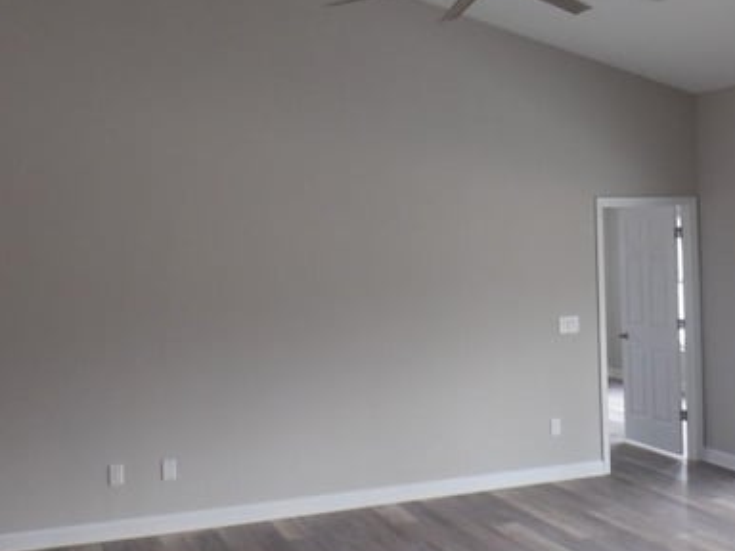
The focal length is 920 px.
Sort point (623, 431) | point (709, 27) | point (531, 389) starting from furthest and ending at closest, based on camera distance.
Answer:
point (623, 431)
point (531, 389)
point (709, 27)

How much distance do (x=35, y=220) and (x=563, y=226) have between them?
3.72 m

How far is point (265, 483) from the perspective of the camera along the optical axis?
6.17 m

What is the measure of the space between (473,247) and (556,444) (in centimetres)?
164

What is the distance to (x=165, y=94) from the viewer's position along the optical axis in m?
5.90

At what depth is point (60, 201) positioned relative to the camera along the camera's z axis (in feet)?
18.7

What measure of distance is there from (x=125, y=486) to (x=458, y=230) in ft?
9.14

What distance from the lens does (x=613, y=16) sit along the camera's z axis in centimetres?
592

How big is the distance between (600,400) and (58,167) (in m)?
4.27

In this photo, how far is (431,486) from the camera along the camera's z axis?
659 centimetres

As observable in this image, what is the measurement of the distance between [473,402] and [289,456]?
1387mm

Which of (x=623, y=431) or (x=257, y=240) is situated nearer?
(x=257, y=240)

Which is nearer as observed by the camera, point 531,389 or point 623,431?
point 531,389

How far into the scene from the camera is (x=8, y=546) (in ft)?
18.6

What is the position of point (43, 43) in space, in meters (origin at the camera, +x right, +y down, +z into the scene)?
(-1.97, -1.42, 5.65)

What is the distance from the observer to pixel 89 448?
228 inches

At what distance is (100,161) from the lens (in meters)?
5.77

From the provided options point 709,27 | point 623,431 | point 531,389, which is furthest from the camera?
point 623,431

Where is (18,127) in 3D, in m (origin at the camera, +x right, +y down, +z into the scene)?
(-2.09, -0.90, 5.61)

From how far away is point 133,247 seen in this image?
5853 mm

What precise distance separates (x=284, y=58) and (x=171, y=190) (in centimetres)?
117

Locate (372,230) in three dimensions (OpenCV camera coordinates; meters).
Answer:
(0.04, -0.32, 6.40)

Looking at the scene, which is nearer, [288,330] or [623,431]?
[288,330]
